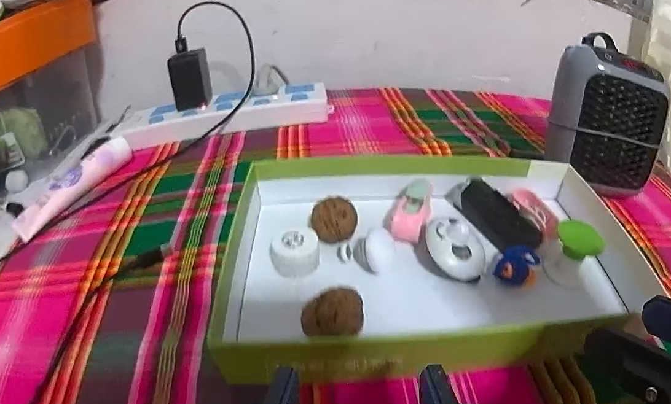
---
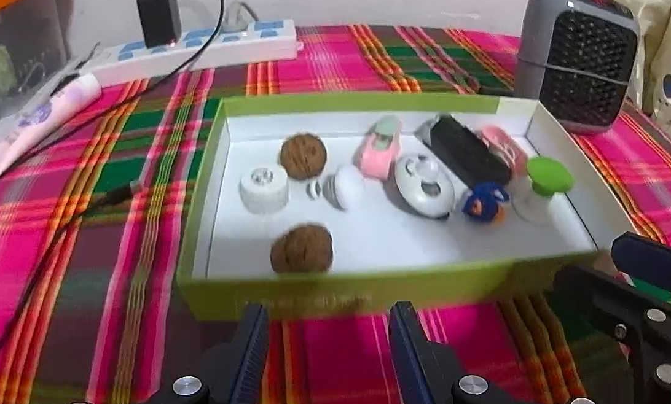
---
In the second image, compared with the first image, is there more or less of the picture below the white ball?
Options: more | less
more
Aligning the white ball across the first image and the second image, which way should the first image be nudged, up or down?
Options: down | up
up
